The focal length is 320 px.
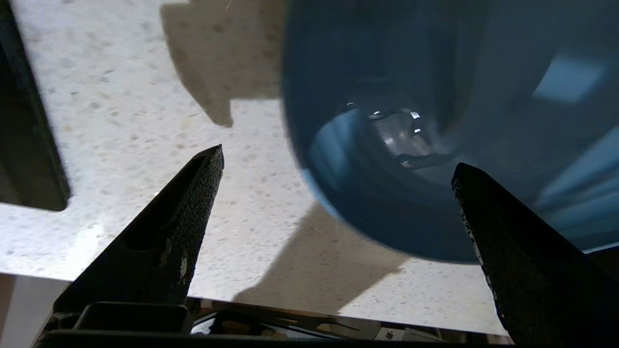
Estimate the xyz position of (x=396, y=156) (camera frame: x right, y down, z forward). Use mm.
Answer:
(41, -9, 150)

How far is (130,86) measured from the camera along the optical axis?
0.12 meters

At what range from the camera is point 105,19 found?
0.348 feet

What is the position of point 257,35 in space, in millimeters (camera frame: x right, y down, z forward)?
(-19, -51, 112)

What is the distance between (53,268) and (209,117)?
179 millimetres

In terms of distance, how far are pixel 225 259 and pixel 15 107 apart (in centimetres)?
13.9

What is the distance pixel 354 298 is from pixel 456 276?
8.5 centimetres

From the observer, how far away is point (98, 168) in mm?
153

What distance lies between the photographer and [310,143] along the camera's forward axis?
12.3 cm

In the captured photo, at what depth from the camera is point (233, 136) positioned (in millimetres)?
144

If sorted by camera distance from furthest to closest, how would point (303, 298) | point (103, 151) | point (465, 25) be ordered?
point (303, 298), point (103, 151), point (465, 25)

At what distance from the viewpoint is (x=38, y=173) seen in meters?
0.15

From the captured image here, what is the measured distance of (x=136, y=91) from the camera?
0.12 meters

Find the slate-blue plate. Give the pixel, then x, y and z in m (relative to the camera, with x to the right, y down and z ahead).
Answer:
(435,144), at (0.059, -0.015, 0.150)

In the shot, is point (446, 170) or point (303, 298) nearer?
point (446, 170)

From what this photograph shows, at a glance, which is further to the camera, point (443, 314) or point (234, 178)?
point (443, 314)

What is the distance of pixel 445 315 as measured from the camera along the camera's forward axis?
30.5 cm

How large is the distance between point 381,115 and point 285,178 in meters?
0.06
